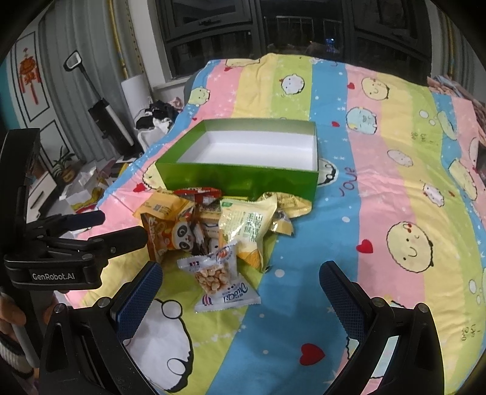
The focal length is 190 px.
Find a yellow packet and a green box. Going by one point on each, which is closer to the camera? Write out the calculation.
Yellow packet: at (245, 222), depth ~ 21.6 cm
Green box: at (240, 156), depth ~ 40.6 cm
Comparison: 21.6 < 40.6
Closer: yellow packet
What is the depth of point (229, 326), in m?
0.176
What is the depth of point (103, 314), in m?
0.053
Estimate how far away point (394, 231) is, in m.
0.220
